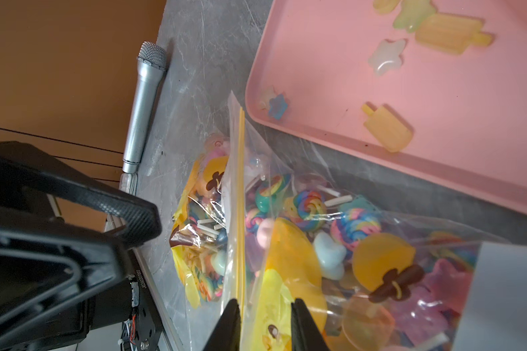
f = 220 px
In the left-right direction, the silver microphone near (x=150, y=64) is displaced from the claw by 203 mm left.
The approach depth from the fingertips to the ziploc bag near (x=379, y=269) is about 13 mm.
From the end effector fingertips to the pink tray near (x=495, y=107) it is 138 mm.
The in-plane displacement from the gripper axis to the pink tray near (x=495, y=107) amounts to 109 mm right and 70 mm up.
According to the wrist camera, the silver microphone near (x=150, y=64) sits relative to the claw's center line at 87 mm up.
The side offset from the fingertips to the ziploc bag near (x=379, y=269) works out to 51 mm right.
